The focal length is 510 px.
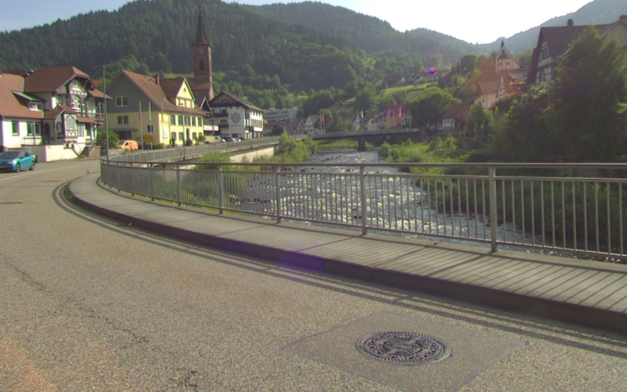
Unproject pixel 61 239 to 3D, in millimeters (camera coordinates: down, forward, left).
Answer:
(835, 10748, 5123)

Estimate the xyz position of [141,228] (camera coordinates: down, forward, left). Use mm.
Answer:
(713, 12153, 3989)

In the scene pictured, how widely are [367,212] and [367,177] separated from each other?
62 cm

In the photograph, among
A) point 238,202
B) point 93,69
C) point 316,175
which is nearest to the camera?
point 316,175

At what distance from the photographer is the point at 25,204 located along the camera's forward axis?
19.2m

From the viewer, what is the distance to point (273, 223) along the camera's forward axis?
35.2 ft

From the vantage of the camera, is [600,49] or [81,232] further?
[600,49]

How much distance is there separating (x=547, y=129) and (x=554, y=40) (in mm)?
18536

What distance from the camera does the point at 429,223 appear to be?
7594 mm

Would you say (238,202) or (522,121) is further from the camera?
(522,121)

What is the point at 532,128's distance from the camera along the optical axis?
153 ft

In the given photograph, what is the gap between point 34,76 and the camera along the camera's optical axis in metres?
62.3

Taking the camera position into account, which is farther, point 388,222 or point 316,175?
point 316,175

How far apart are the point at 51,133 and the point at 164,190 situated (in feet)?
172

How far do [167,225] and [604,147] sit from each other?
36.8m

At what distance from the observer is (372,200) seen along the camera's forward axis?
8.67 metres

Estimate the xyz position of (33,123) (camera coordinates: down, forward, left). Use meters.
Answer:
(-7.92, 57.48, 30.84)

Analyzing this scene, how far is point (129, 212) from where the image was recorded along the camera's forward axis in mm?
14305

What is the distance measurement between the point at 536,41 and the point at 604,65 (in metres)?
25.1

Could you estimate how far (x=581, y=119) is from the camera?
3908 centimetres

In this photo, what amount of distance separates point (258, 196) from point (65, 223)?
19.9ft

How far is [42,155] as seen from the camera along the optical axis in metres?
55.4

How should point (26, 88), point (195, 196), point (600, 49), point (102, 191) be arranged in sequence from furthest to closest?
point (26, 88), point (600, 49), point (102, 191), point (195, 196)
